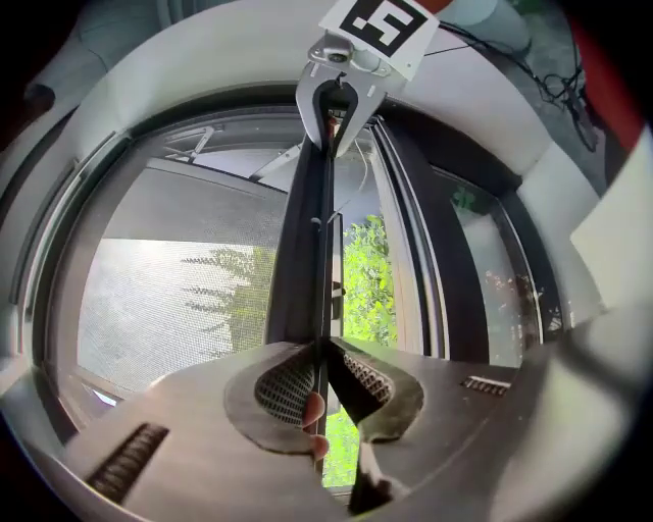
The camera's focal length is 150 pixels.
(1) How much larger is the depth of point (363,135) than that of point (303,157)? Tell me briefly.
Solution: Compared with point (303,157), point (363,135) is farther from the lens by 18.9 cm.
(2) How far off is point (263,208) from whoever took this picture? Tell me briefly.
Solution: Point (263,208) sits 48.2 cm from the camera.
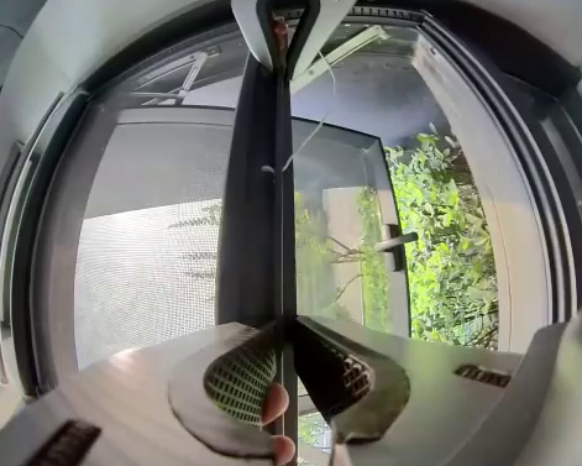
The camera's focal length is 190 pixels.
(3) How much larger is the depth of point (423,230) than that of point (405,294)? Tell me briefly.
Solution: Compared with point (405,294), point (423,230) is farther from the lens by 10.5 cm.
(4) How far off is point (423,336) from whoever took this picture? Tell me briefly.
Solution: Point (423,336) sits 48.1 cm from the camera.
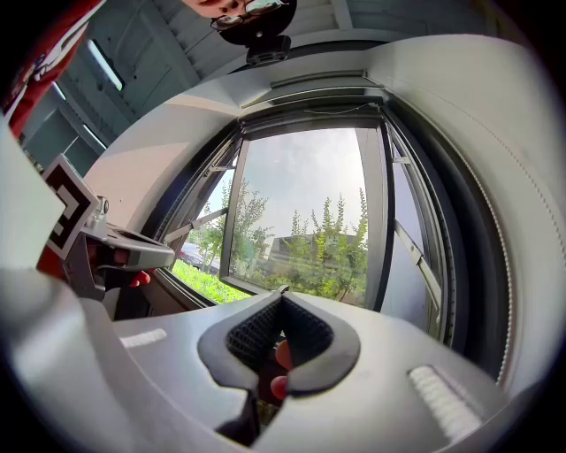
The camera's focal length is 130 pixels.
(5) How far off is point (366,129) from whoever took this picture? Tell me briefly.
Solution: Point (366,129) sits 45.1 cm from the camera.
